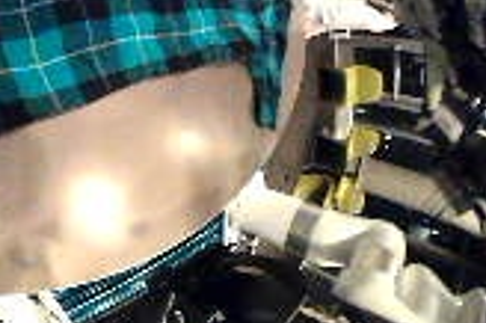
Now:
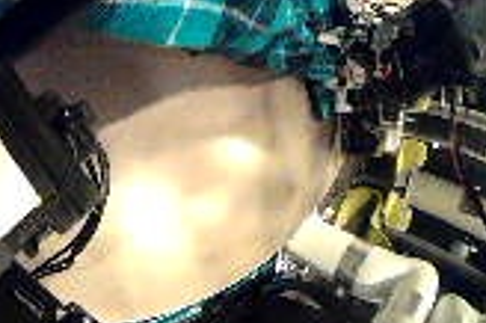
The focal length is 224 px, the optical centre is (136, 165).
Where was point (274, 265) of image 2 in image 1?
[219, 235]
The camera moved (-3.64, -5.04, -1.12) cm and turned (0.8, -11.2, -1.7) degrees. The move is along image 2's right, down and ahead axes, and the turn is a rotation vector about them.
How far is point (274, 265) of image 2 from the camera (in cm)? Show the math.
Same point in image 1: (219, 235)
Lens distortion: too large to triangulate
Depth ≈ 39.7 cm
